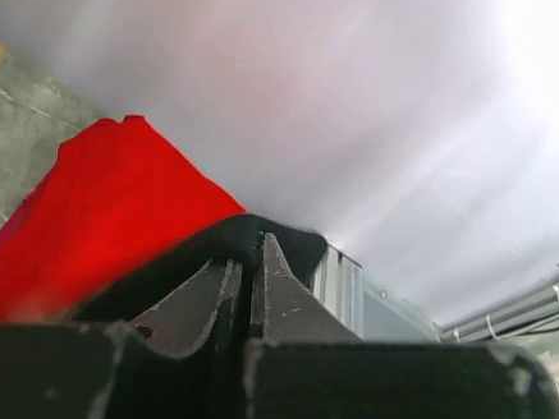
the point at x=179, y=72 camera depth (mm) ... 525
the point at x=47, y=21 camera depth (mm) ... 492
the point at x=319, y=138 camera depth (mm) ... 577
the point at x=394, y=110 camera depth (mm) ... 544
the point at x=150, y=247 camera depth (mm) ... 429
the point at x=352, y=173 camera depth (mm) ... 610
